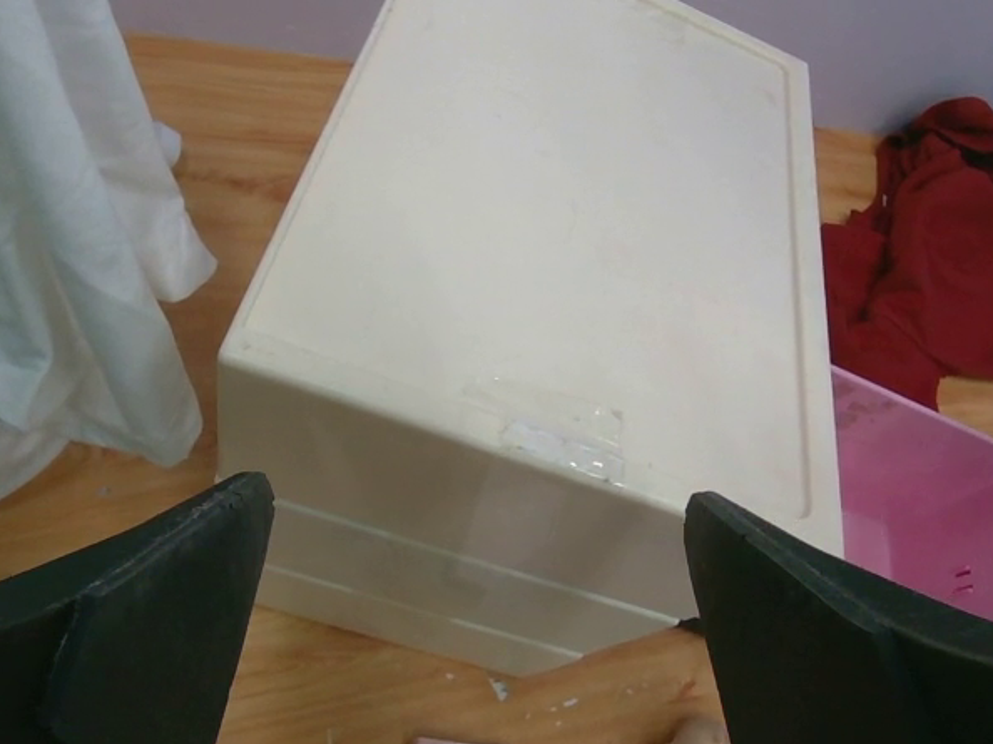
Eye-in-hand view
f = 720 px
The z-distance from the camera to the cream chest at (544, 270) is 210 mm.
To center on the cream chest at (544, 270), the arm must translate right.
